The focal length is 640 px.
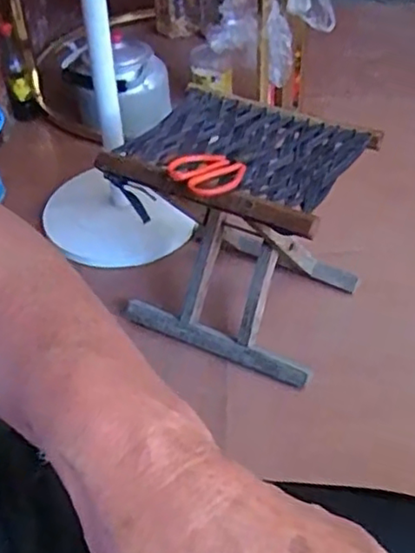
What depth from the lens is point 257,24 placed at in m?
1.252

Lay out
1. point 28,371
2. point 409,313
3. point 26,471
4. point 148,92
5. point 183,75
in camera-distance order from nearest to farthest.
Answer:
point 28,371, point 26,471, point 409,313, point 148,92, point 183,75

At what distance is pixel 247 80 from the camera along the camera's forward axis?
137.2cm

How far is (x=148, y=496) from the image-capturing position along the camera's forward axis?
20.6 centimetres

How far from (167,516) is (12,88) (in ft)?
4.519

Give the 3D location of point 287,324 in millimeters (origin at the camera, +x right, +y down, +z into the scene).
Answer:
(132, 77, 1047)

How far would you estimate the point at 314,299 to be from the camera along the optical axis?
3.568 ft

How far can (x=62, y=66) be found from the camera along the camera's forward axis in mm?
1395

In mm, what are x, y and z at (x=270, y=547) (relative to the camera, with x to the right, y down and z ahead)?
(19, 81, 197)

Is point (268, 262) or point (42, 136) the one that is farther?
point (42, 136)

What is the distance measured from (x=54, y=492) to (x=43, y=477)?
11mm

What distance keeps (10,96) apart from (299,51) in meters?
0.643

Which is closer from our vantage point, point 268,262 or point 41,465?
point 41,465

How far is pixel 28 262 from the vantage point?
12.03 inches

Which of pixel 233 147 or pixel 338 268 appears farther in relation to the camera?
pixel 338 268

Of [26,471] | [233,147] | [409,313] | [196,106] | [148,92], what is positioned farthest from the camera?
[148,92]

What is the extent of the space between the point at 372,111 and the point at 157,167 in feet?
3.033

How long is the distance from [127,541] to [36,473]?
201 mm

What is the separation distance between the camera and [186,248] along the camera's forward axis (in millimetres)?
1215

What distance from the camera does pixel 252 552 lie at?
19.4 centimetres

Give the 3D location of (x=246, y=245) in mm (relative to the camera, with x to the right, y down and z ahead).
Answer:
(69, -56, 1127)

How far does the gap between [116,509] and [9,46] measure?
1.377 m

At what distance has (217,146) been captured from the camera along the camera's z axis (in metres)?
0.880
